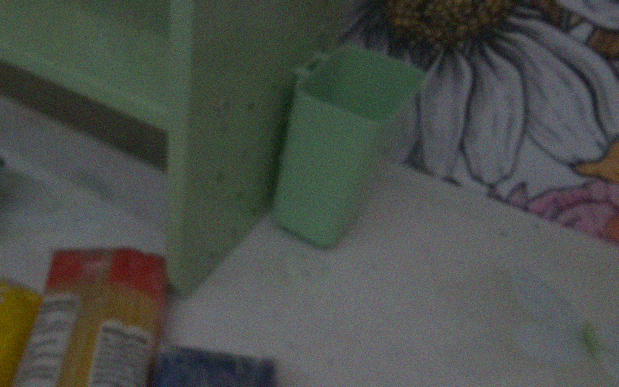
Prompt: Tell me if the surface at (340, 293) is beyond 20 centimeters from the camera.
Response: yes

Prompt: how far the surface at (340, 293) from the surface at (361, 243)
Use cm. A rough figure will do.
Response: 6 centimeters

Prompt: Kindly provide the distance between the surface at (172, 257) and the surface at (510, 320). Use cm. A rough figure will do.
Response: 24 centimeters

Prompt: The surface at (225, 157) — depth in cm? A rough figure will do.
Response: 33 centimeters

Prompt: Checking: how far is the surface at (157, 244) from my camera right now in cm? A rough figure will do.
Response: 38 centimeters

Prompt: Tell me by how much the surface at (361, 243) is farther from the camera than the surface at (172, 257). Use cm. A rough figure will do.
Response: 11 centimeters

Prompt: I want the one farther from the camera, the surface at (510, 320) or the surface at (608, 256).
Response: the surface at (608, 256)

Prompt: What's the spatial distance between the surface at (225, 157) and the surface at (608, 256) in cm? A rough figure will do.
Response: 32 centimeters

